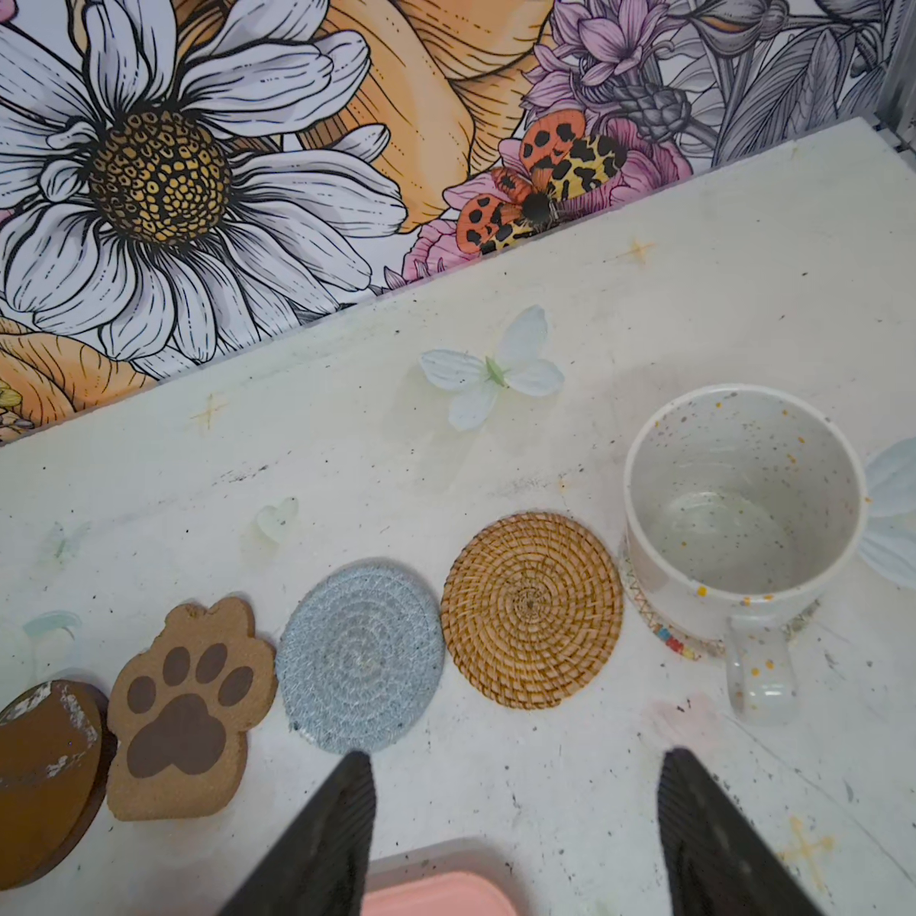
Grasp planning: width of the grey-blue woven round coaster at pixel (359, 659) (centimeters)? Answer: approximately 10.8 cm
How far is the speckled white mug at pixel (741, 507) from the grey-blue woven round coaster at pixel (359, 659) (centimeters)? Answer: approximately 23.5 cm
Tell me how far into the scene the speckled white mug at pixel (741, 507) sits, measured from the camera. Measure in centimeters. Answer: approximately 28.4 cm
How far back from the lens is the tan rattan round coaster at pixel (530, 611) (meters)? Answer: approximately 0.297 m
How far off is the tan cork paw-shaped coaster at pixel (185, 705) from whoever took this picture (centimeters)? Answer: approximately 31.7 cm
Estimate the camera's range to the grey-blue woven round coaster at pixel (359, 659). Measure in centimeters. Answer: approximately 30.5 cm
